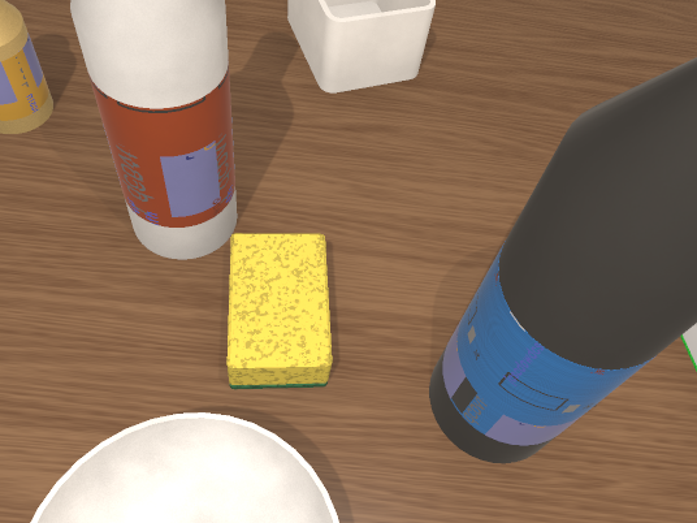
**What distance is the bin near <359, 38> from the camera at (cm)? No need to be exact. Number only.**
54

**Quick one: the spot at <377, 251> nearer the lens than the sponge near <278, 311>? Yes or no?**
no

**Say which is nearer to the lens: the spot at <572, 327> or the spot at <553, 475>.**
spot at <572, 327>

